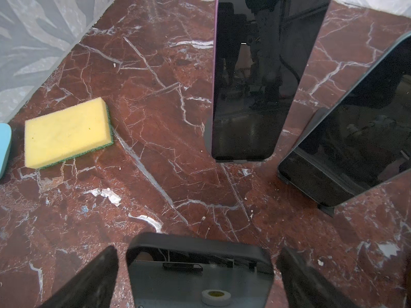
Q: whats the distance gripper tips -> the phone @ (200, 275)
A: 0.5 in
